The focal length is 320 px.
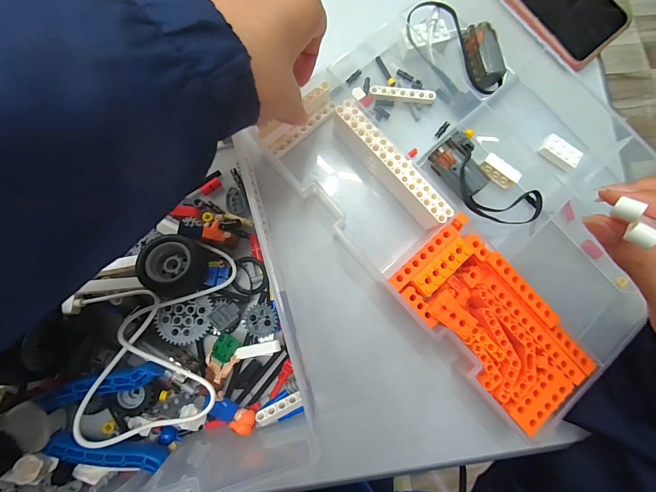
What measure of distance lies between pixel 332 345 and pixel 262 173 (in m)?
0.149

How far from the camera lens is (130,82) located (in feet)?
0.337

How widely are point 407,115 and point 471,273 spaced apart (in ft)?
0.476

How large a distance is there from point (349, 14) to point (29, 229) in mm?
287

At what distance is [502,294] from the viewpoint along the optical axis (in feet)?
0.750

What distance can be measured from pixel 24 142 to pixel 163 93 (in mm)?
42

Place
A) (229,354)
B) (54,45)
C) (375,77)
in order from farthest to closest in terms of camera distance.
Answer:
(375,77)
(229,354)
(54,45)

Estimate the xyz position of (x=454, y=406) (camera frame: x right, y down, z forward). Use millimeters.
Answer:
(102, 128, 251)

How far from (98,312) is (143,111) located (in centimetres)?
18.6

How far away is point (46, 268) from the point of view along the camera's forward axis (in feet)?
0.375

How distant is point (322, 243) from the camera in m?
0.255

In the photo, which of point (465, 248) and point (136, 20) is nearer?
point (136, 20)

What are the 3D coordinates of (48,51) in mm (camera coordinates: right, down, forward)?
(-77, -54, 89)

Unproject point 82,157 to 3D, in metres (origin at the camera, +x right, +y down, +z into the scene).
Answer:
(-0.080, -0.029, 0.106)

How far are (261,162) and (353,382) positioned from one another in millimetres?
190

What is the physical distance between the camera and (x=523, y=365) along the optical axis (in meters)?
0.224

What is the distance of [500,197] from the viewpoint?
26.5 cm

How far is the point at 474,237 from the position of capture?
0.773 feet

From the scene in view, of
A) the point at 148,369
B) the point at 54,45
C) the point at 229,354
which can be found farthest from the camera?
the point at 229,354

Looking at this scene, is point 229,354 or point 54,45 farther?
point 229,354

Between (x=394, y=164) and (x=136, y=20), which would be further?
(x=394, y=164)

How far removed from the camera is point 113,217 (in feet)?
0.393

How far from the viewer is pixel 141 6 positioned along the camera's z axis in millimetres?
109
